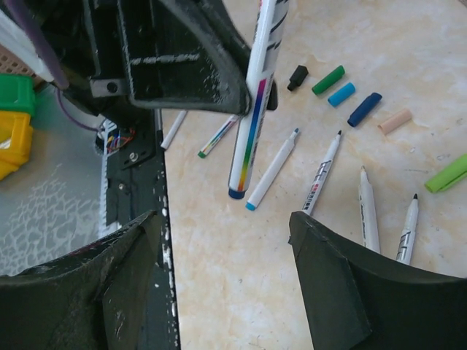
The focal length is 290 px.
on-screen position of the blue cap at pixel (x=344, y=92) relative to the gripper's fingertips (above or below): Above
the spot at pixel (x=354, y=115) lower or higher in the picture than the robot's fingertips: Higher
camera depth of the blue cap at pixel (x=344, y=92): 32.3cm
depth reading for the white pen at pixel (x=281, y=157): 33.1cm
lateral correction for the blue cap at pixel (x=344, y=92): Right
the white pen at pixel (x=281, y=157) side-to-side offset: 5.9cm right
